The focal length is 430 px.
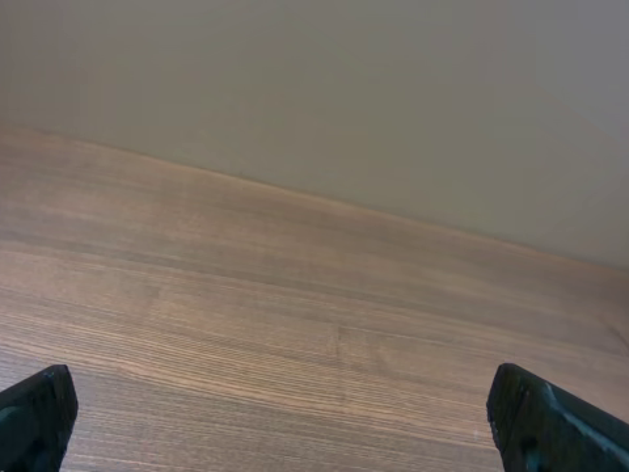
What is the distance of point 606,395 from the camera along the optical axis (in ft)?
1.365

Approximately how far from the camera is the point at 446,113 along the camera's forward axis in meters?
0.584

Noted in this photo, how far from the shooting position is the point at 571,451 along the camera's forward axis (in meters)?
0.072

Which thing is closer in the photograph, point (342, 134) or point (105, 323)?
point (105, 323)

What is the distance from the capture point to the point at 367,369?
35.5cm

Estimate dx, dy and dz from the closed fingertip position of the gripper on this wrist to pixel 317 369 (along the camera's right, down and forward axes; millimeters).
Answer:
(10, 72, 244)

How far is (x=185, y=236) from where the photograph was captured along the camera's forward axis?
0.446m

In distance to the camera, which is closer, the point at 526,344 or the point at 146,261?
the point at 146,261

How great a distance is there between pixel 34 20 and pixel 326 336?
0.520 meters

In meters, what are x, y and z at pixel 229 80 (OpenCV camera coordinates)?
(-0.111, -0.203, 0.549)

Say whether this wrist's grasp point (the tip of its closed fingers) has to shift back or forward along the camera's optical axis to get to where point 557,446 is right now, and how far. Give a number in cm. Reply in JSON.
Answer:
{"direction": "back", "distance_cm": 1.9}

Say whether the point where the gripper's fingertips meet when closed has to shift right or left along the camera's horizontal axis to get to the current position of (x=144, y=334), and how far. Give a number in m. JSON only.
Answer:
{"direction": "left", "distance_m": 0.123}

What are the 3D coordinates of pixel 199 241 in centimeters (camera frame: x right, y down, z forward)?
(-12.2, 0.6, 44.4)

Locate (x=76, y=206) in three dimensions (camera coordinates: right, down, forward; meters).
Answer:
(-0.255, -0.032, 0.437)

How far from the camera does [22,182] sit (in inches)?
17.63

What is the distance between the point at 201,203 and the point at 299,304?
0.650ft

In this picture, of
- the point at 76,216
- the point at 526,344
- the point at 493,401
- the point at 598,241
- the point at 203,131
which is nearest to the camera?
the point at 493,401

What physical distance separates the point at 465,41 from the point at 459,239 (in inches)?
10.48

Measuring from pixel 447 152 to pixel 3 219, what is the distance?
545 millimetres

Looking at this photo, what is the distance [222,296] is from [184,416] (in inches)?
5.00

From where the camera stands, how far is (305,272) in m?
0.454

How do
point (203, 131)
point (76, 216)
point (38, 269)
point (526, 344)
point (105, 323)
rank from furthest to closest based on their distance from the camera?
point (203, 131) → point (526, 344) → point (76, 216) → point (38, 269) → point (105, 323)

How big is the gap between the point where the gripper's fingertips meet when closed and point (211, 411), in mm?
210

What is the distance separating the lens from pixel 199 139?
1.926 ft

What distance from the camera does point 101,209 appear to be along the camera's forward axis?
17.56 inches

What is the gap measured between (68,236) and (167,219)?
0.341 ft

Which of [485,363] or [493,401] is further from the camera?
[485,363]
